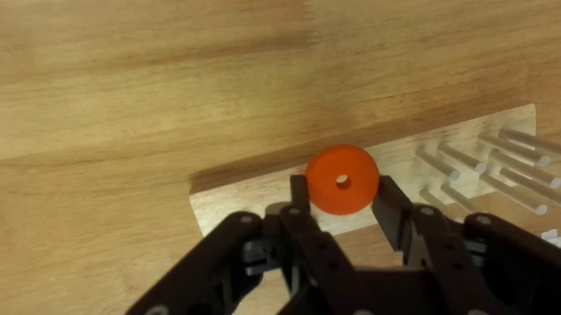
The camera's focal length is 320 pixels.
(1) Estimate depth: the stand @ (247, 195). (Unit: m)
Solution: I'd say 0.194m.
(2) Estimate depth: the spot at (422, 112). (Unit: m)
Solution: I'd say 0.198m.
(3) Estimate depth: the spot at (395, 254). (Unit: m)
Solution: I'd say 0.230m.
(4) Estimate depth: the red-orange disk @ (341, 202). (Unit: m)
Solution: I'd say 0.155m.
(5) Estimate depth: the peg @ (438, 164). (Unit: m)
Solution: I'd say 0.182m.
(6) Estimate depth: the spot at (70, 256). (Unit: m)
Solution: I'd say 0.202m.
